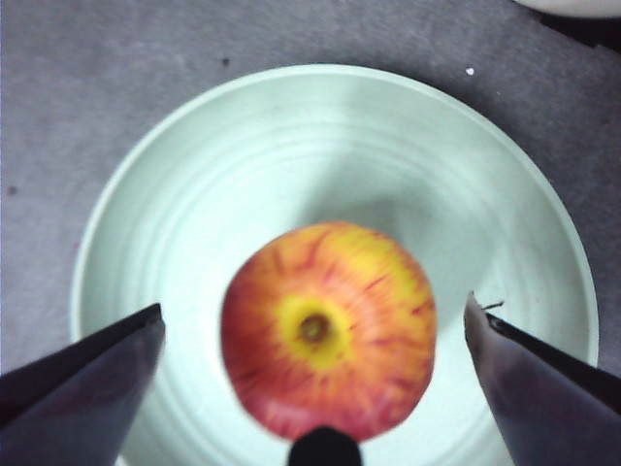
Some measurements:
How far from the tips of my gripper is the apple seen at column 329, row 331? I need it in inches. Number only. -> 0.4
